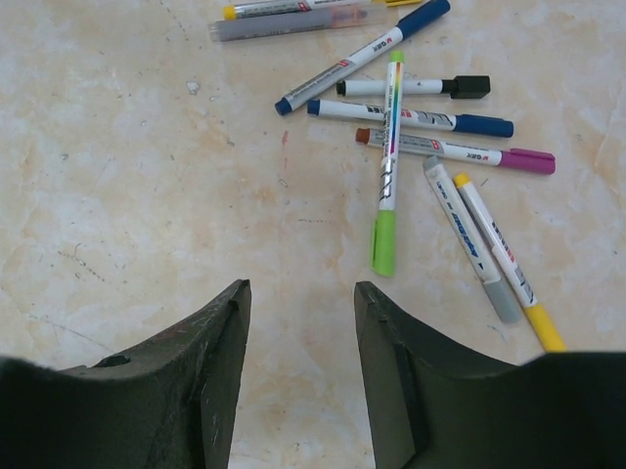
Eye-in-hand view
1. whats closer to the camera the green-capped pen seen at 388,166 or the spot at pixel 501,448
spot at pixel 501,448
2. If you measured straight from the green-capped pen seen at 388,166 to the spot at pixel 391,290 with a ruler, what would you get, in cm? A rough figure will do. Just the number.
8
3. How far from the camera would you say the spot at pixel 220,88 is, in cm? A rough figure will do. Just the number.
25
4. How far back from the lens is the spot at pixel 302,289, in cm? A rough figure will do. Just the number.
25
